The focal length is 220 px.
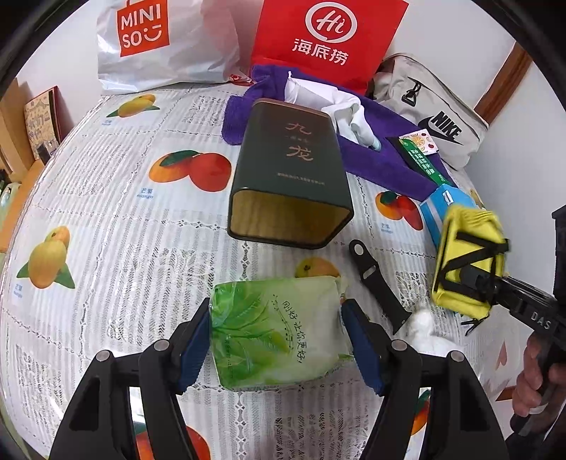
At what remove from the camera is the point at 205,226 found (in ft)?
0.55

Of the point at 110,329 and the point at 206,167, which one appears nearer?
the point at 110,329

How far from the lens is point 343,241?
19.5cm

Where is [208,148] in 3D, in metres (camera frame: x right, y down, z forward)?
(-0.075, -0.103, 0.206)

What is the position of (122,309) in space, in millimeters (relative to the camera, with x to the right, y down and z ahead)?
(-112, 45, 121)

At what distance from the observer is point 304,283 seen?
0.374 ft

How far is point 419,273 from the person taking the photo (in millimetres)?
205

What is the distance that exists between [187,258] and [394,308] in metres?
0.18

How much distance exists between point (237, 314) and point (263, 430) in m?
0.09

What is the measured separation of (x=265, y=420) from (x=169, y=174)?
0.721 ft

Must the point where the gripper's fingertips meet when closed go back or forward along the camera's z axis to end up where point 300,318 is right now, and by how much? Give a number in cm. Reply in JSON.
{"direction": "back", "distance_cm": 2.6}

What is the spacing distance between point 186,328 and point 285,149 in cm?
12.3

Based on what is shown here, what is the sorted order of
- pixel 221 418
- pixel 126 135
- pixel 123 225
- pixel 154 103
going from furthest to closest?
pixel 154 103, pixel 126 135, pixel 123 225, pixel 221 418

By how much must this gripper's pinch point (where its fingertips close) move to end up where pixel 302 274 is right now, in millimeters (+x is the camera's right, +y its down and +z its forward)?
(18, -12, 41)

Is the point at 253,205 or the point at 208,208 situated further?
the point at 208,208

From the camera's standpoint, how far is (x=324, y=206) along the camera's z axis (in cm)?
13.0

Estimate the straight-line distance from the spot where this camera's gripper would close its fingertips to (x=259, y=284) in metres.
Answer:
0.03

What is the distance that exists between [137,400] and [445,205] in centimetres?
36.0

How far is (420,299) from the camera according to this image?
7.43 inches

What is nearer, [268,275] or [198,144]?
[268,275]

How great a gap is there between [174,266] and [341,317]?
11.9 cm

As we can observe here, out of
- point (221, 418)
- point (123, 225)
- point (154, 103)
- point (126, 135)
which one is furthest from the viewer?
point (154, 103)

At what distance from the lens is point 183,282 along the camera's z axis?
0.471 ft

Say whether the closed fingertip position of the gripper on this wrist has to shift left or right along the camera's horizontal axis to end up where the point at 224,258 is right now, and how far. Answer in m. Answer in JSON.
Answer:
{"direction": "left", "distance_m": 0.041}

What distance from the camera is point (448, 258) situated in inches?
6.26

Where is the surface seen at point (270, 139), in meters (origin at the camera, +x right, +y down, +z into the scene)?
(-0.006, -0.074, 0.139)

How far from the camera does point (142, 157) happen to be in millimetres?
182
